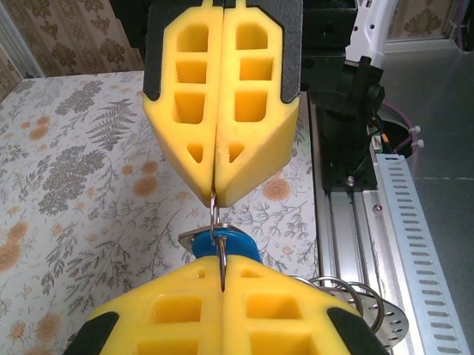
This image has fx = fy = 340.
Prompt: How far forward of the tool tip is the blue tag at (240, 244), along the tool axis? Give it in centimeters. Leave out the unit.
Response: 1.4

